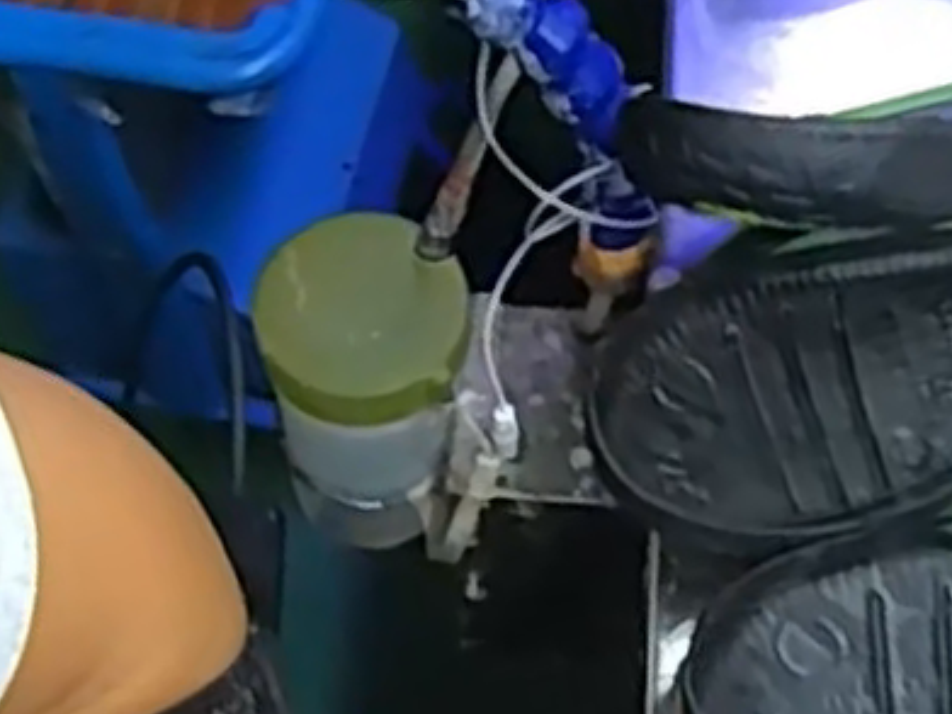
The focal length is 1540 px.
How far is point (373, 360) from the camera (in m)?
0.534
